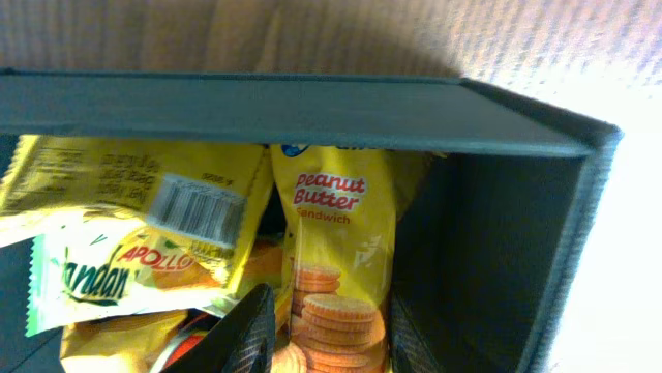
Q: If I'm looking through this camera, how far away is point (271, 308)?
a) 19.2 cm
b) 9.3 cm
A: b
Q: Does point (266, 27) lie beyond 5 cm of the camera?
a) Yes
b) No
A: a
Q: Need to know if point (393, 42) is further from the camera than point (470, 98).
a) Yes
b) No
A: a
